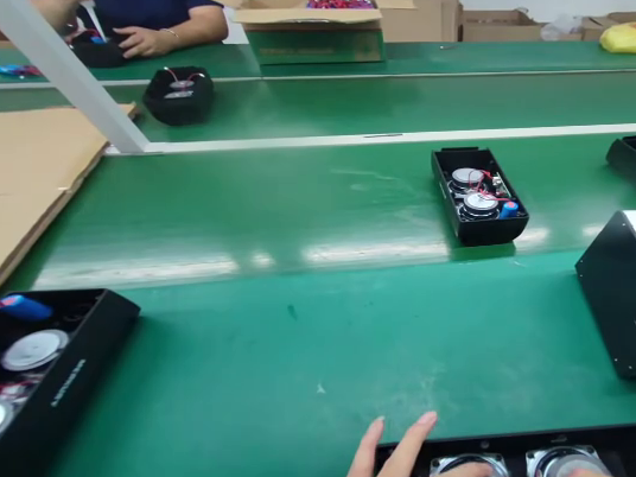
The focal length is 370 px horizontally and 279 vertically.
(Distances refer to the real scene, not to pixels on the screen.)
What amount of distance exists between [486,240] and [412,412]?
29.3 centimetres

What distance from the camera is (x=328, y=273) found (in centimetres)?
49.4

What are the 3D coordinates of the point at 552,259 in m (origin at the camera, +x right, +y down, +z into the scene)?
(0.307, 0.035, 0.436)

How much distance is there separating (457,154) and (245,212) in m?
0.348

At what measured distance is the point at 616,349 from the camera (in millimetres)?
299

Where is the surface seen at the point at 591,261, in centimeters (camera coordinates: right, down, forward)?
(30.7, 3.3, 35.8)

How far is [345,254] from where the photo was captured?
0.522 meters

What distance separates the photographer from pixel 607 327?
317 mm

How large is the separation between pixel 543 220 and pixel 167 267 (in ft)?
1.774

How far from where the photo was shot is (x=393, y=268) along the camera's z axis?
1.575 ft

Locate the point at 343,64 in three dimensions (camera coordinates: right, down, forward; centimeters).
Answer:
(7.9, -62.8, 109.9)

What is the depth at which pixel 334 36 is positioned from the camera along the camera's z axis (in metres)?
1.064

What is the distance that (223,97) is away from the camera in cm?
122.1

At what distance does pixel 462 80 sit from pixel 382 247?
0.847 m

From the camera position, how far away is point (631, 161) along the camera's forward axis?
0.505m

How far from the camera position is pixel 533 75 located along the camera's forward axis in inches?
38.05

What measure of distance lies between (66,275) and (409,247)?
446 millimetres
